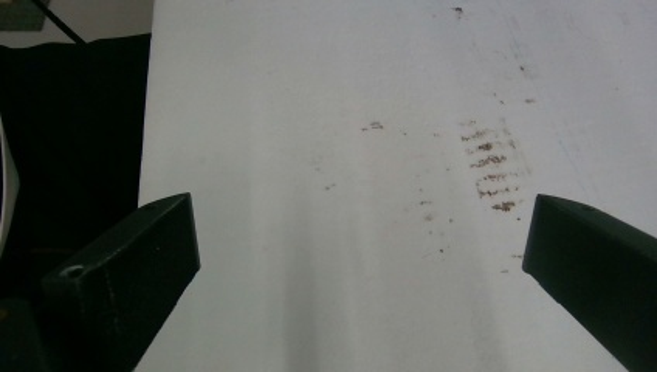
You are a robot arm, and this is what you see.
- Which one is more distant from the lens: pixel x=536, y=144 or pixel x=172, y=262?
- Pixel x=536, y=144.
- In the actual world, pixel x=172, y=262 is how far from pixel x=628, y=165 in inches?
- 12.2 inches.
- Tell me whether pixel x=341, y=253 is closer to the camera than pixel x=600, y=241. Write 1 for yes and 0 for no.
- 0
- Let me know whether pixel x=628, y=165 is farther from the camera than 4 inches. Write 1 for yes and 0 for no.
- 1
